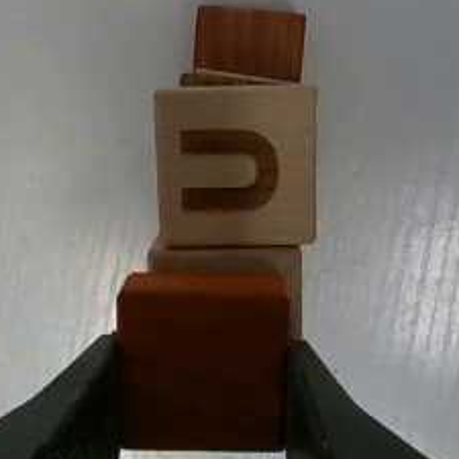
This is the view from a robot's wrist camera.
i wonder if the tan U-marked block at (235, 145) is wider than 40 millimetres
Yes or no?
no
If I drew a straight line from the reddish-brown block at (200, 335) to the tan U-marked block at (235, 145), how long would it be, in mm? Leave out the unit.
36
